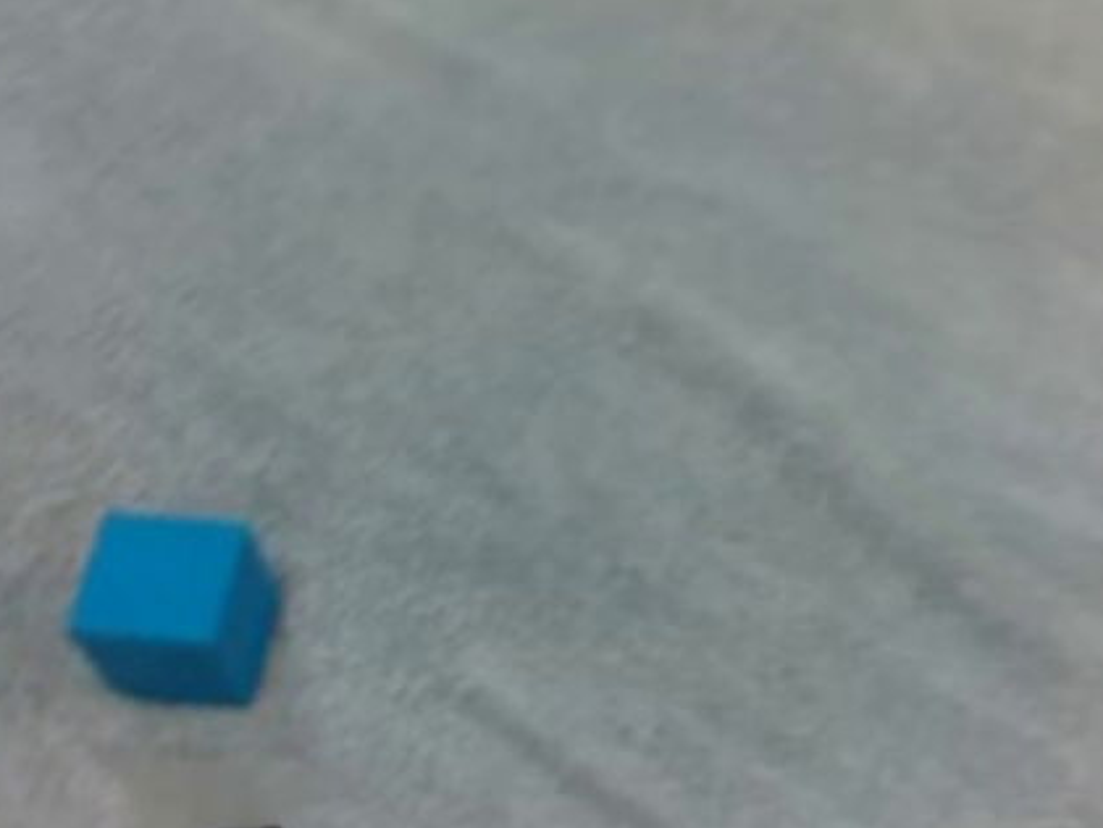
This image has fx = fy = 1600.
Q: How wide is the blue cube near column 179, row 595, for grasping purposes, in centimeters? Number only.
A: 5.8
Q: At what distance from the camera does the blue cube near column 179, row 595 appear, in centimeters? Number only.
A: 43.5
